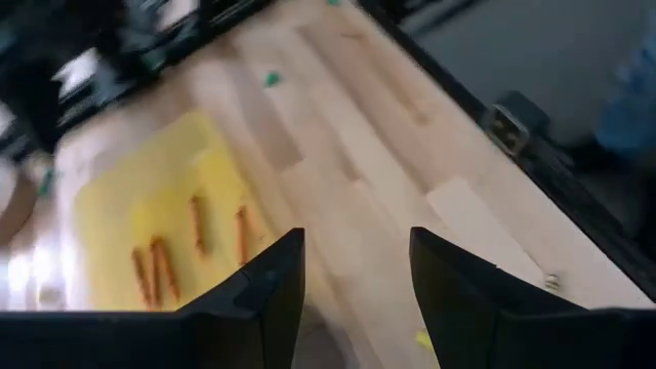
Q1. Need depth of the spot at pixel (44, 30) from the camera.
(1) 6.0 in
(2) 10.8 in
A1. 2

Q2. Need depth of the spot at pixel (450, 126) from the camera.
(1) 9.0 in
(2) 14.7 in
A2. 2

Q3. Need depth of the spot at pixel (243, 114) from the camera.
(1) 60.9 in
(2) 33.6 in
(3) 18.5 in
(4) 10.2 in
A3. 3

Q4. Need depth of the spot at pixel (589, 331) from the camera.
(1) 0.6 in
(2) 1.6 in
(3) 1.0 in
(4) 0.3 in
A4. 2

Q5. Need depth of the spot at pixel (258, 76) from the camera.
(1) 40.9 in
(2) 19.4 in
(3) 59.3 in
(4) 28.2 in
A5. 2

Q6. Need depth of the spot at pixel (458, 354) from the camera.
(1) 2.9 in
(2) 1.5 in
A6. 1

